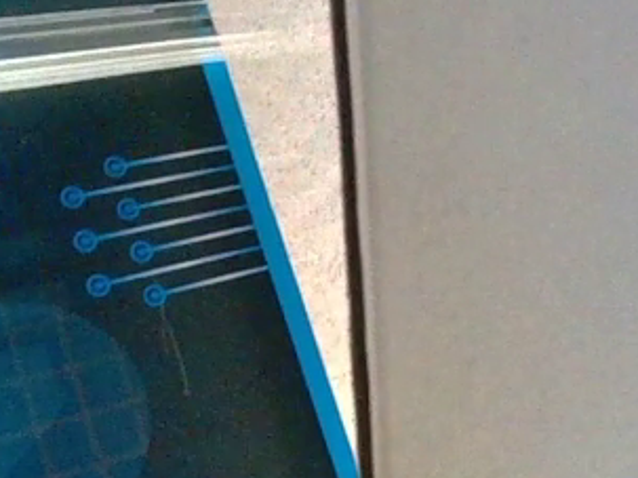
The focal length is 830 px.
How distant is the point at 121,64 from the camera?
27.27 inches

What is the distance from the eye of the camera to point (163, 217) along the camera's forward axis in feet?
2.229

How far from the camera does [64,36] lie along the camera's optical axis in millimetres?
664

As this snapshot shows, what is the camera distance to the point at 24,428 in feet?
1.961

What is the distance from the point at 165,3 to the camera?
696 mm

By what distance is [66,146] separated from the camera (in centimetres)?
67.2

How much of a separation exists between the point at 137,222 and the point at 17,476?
0.212m

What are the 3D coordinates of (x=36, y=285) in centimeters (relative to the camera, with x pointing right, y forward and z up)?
(-21.1, 63.1, -3.6)

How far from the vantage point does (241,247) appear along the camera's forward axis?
2.275 ft

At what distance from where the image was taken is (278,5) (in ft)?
1.782

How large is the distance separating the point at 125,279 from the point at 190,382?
3.76 inches

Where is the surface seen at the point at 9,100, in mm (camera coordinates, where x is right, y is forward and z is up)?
(-241, 668, 108)

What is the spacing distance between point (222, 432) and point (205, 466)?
0.094ft

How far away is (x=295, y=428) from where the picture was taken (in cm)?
66.2

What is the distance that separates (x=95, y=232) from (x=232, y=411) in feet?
0.578

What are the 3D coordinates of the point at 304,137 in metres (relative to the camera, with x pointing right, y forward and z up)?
(-0.009, 0.548, 0.066)
